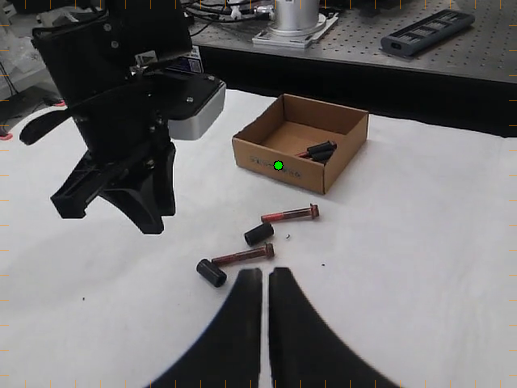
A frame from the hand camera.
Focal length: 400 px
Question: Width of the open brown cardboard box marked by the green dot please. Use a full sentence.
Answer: The open brown cardboard box marked by the green dot is approximately 6.4 inches in width.

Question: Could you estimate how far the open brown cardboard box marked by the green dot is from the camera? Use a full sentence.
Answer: As far as I can tell, the open brown cardboard box marked by the green dot is 21.6 inches from the camera.

